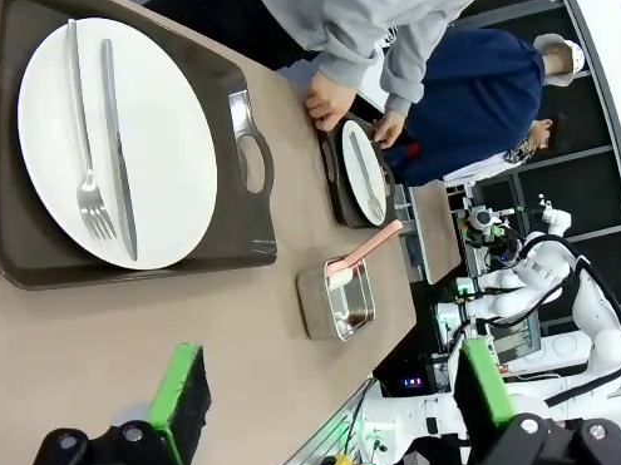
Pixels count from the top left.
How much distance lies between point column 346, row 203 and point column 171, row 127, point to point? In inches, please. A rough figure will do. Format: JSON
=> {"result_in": 20}
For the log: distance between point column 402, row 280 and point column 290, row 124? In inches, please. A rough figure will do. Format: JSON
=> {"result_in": 23}
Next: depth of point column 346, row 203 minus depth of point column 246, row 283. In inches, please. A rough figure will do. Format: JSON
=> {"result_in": 14}
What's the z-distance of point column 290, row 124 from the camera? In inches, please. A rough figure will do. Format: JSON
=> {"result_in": 31}
